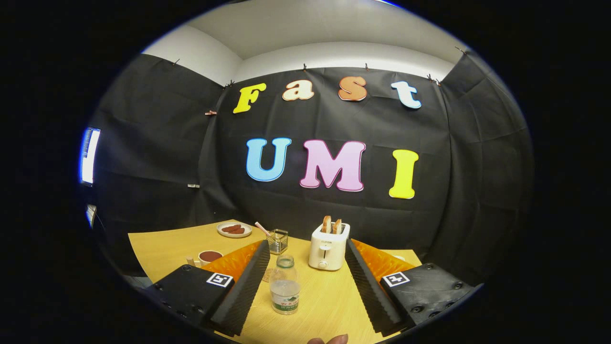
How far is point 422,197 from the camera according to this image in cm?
67.1

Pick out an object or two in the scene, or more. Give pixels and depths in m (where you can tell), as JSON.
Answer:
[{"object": "wooden bench", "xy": [163, 249]}, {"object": "white toaster", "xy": [328, 246], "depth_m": 0.454}, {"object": "small cup", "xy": [210, 256], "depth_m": 0.326}, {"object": "clear glass holder", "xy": [277, 241]}, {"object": "bottle", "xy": [285, 284]}]

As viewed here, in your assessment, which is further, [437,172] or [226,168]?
[226,168]

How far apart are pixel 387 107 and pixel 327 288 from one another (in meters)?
1.033

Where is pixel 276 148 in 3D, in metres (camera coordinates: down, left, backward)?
(-0.212, 0.207, -0.952)

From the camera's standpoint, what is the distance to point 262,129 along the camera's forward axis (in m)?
1.008

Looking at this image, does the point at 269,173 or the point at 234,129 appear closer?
the point at 269,173

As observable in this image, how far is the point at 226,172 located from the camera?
107.6cm

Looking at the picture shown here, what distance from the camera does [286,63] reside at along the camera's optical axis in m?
1.073

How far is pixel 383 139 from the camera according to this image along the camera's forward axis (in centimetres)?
76.6

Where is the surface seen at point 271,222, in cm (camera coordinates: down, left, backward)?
(31.8, 23.7, -91.8)

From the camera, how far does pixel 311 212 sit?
84.4 cm

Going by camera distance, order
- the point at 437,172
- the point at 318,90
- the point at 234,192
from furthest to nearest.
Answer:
the point at 234,192, the point at 318,90, the point at 437,172

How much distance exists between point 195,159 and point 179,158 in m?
0.171

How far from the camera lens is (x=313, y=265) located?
1.521 ft

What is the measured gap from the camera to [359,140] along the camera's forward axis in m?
0.806

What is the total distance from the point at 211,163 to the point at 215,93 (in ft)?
2.878

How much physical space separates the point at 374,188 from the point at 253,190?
73.4 centimetres
